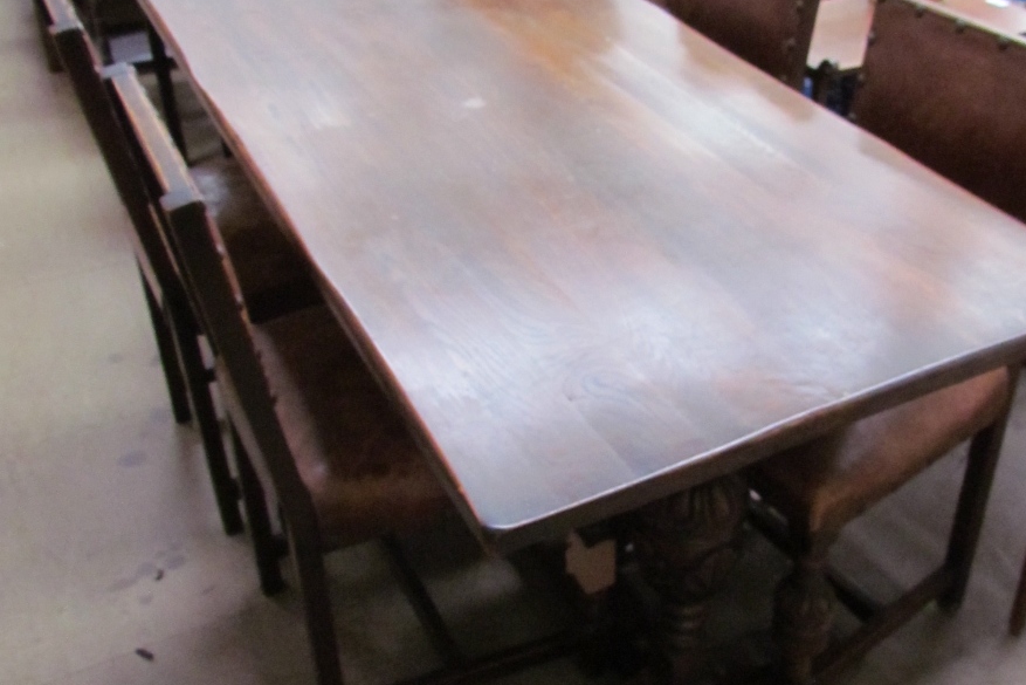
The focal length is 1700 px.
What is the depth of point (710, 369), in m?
2.187
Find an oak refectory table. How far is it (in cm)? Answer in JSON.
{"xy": [603, 265], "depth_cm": 234.6}
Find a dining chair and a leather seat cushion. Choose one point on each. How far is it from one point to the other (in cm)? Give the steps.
Dining chair: at (851, 468), depth ≈ 253.4 cm
Leather seat cushion: at (876, 453), depth ≈ 255.8 cm
Offset across the image ≈ 4.8 cm
Depth offset = 255.8 - 253.4 = 2.4 cm
Distance = √(offset across the image² + depth offset²) = √(4.8² + 2.4²) = 5.4 cm
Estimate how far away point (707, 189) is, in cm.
249.8
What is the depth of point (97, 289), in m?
3.795
